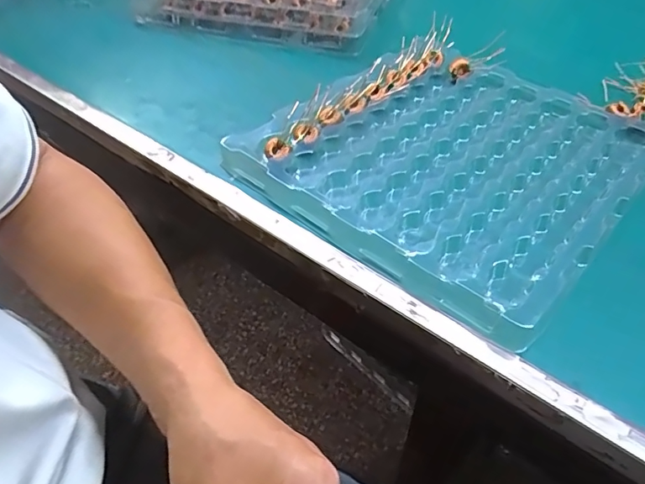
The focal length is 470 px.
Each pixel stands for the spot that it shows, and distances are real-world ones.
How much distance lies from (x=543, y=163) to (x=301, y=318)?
2.627 ft

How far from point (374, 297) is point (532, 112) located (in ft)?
0.854

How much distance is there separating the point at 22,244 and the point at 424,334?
269 mm

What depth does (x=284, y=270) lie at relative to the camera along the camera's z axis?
0.369 m

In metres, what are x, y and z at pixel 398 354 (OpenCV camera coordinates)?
(0.056, 0.081, 0.332)

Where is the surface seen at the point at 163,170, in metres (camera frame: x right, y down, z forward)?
(-0.130, -0.059, 0.417)

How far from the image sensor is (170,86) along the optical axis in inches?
20.79

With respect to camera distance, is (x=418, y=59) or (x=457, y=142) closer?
(x=457, y=142)

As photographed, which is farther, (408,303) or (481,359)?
(408,303)

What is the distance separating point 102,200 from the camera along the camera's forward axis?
1.164 ft

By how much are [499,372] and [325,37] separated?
0.441 meters

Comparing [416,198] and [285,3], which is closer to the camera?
[416,198]

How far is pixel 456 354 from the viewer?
0.928 ft

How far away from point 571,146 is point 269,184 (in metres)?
0.281

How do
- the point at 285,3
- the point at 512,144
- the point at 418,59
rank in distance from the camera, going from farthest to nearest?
the point at 285,3
the point at 418,59
the point at 512,144

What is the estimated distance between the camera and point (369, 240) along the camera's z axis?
1.111 ft

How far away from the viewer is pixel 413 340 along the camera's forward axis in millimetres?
305

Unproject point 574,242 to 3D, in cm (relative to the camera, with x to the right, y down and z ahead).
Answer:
(17.9, 0.0, 31.4)

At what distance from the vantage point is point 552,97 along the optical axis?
44.7cm

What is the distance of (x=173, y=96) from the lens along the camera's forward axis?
1.670 feet

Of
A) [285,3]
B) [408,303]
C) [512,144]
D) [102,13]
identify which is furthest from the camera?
[102,13]

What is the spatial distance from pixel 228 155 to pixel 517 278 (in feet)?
0.838

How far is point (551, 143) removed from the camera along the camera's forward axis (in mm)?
404
